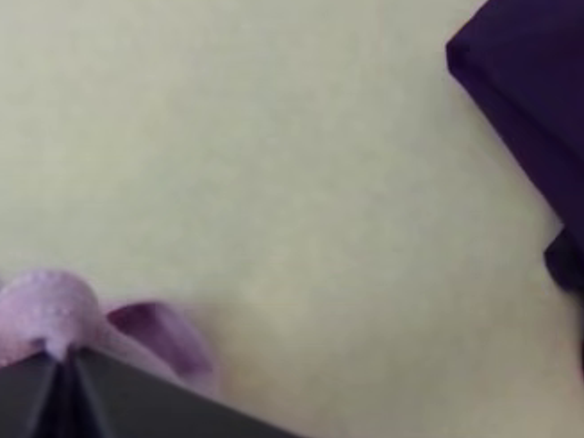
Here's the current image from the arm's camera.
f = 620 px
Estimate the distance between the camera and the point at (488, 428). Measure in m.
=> 0.244 meters.
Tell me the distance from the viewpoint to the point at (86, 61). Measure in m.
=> 0.309 meters.
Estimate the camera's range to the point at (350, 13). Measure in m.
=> 0.327 meters.
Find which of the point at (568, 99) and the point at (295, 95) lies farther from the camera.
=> The point at (295, 95).
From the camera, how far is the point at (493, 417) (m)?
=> 0.246 meters.
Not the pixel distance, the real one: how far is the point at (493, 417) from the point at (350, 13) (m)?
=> 0.215 meters.
